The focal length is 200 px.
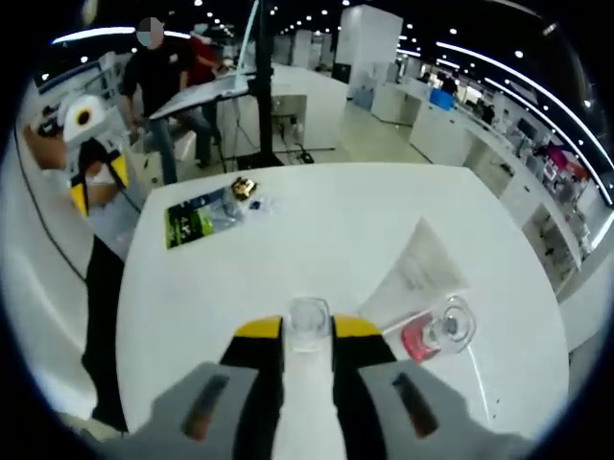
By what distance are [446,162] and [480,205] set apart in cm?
213.6

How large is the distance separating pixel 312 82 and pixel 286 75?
1.978 feet

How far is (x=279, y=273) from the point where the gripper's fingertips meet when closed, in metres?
0.181

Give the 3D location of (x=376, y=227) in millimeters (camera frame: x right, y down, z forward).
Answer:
(133, -1, 377)

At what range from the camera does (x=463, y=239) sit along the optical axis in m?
0.378

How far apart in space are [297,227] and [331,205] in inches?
3.60

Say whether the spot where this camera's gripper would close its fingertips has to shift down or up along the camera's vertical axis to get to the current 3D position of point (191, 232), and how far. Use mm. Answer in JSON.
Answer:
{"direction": "up", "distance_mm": 47}

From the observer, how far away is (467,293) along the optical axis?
0.938ft

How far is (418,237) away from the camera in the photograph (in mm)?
132

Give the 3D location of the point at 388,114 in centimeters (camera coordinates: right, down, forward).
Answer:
(141.9, -202.4, 296.5)

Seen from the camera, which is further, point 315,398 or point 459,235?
point 459,235

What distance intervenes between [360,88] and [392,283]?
14.619 ft

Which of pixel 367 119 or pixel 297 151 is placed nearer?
pixel 297 151

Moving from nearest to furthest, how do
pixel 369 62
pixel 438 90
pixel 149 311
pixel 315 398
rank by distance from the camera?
1. pixel 315 398
2. pixel 149 311
3. pixel 438 90
4. pixel 369 62

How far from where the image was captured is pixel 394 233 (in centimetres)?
37.1

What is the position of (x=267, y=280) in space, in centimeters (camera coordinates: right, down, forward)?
(-6.2, 7.9, 29.1)

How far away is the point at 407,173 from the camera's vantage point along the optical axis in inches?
20.75

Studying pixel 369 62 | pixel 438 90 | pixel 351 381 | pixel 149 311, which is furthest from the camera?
pixel 369 62

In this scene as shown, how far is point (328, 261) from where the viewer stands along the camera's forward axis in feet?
1.052

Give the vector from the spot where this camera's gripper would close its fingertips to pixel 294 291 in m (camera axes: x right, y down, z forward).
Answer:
(-0.032, 0.038, 0.155)

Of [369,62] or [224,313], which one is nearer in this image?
[224,313]

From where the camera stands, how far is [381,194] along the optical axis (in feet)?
1.472

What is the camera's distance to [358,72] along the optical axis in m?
3.124

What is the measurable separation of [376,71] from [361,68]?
0.484m

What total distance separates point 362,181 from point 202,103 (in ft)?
1.460

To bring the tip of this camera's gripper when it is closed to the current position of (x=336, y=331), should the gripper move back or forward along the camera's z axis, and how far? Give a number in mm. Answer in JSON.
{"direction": "back", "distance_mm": 34}

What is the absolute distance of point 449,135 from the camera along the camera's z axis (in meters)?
1.841
